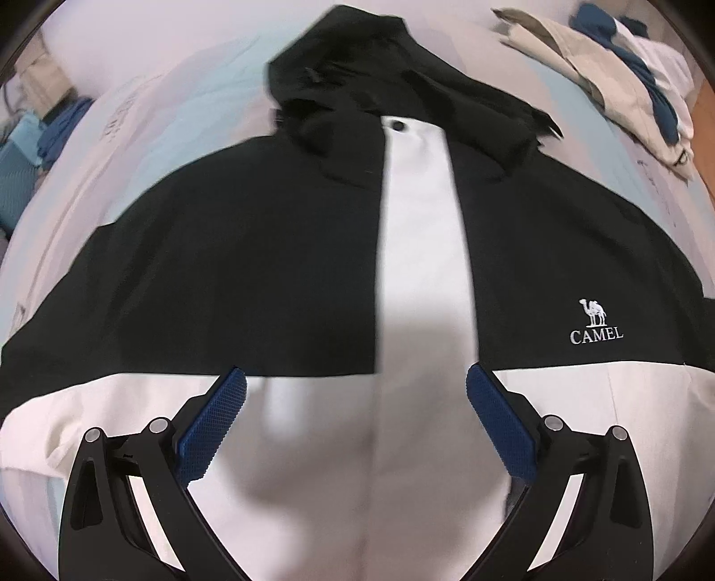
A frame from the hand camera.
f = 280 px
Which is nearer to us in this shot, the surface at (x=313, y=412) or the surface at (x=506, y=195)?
The surface at (x=313, y=412)
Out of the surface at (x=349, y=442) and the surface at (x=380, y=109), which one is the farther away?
The surface at (x=380, y=109)
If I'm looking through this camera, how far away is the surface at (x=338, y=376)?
125 millimetres
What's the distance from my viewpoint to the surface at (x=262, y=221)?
161 millimetres
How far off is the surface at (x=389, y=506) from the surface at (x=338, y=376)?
69 millimetres
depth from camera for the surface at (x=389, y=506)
97 millimetres
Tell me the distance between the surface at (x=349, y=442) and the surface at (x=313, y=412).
22 millimetres
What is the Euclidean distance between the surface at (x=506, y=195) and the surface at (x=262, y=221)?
168 millimetres
